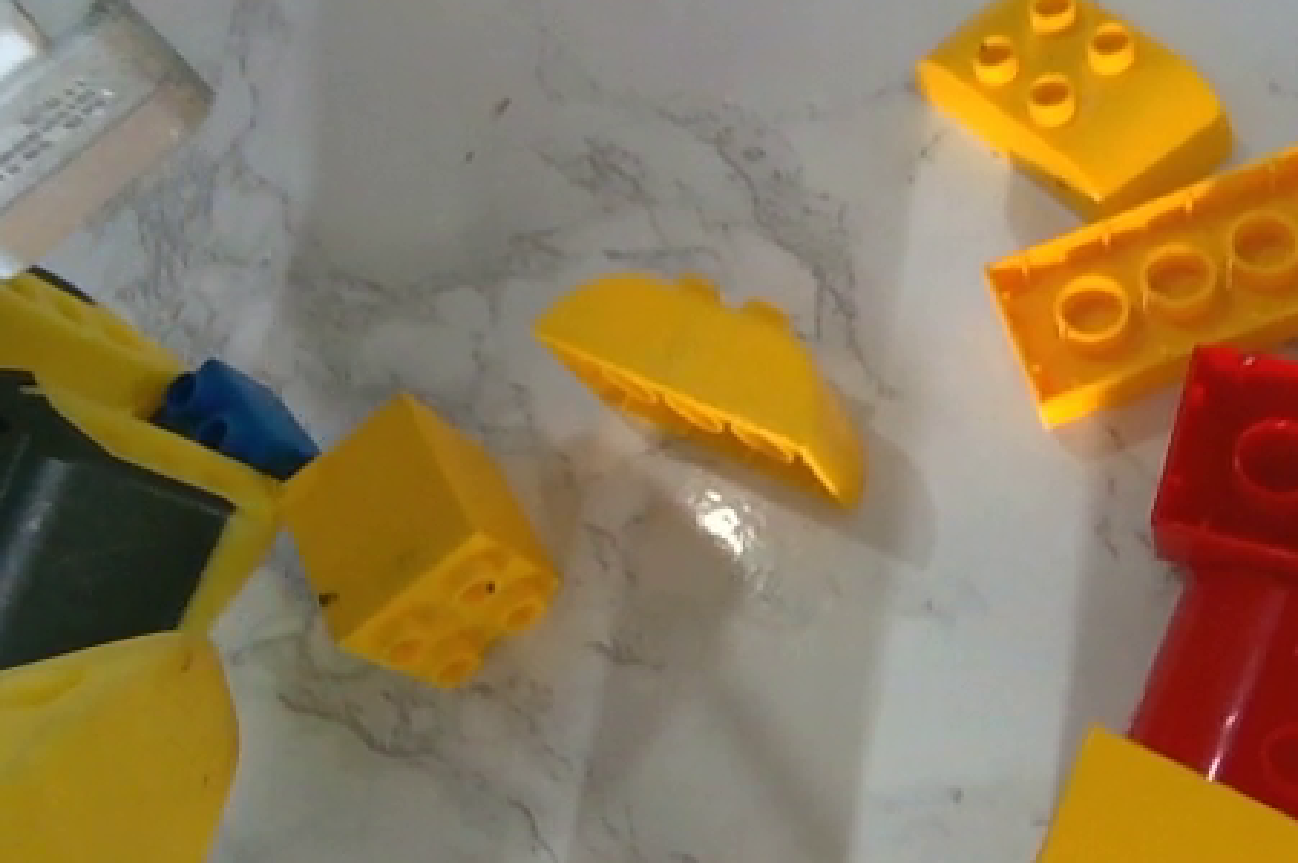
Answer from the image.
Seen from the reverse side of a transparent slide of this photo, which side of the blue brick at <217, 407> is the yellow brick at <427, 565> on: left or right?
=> left
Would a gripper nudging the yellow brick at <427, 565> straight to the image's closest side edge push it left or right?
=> left
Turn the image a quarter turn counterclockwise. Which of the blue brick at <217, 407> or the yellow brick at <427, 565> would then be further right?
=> the yellow brick
